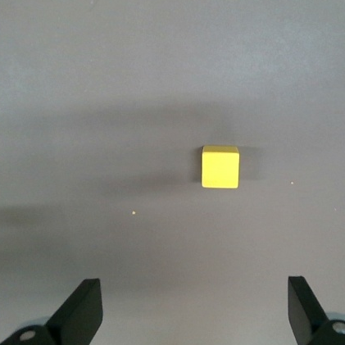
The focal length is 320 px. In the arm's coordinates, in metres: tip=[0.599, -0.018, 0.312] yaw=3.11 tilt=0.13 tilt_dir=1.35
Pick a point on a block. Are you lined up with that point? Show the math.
Block: at (221, 167)
Where the gripper would land: (210, 164)
Gap right in the picture ~ 0.015 m
Gap up in the picture ~ -0.005 m
Picture right, in the arm's axes = (cos(yaw), sin(yaw)) = (cos(3.11), sin(3.11)) = (-1.000, 0.032)
Picture up, in the arm's axes = (-sin(yaw), cos(yaw)) = (-0.032, -1.000)
Move = gap right * picture right + gap up * picture up = 0.015 * (-1.000, 0.032) + (-0.005) * (-0.032, -1.000) = (-0.015, 0.005) m
New position = tip + move = (0.599, -0.018) + (-0.015, 0.005) = (0.584, -0.013) m
Length of the move = sqrt((-0.015)**2 + 0.005**2) = 0.016 m
Lined up (within 0.02 m)? 0.016 < 0.02, so yes
